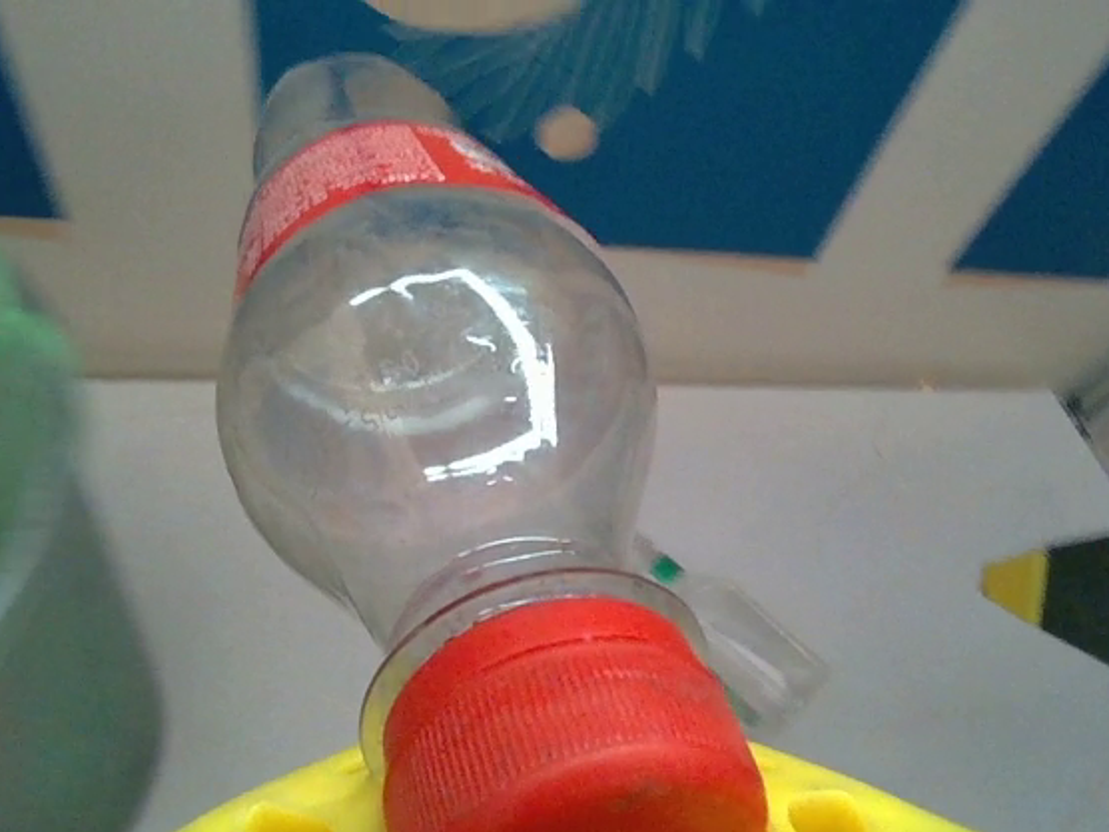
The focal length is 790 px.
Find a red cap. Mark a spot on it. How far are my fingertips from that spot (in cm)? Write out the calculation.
Where the fingertips would meet: at (562, 769), depth ~ 9.4 cm
Red cap: at (573, 779), depth ~ 5.4 cm
Ahead = object depth - fingertip depth = 5.4 - 9.4 = -4.0 cm
Right of the fingertips ~ 0.0 cm
Down from the fingertips ~ -1.4 cm
Straight-line distance = sqrt(ahead**2 + right**2 + down**2) = sqrt((-4.0)**2 + 0.0**2 + (-1.4)**2) = 4.2 cm
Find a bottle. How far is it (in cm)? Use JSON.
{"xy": [435, 394], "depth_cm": 10.2}
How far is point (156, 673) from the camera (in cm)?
47.3
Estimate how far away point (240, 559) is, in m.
0.527
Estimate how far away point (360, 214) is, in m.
0.119
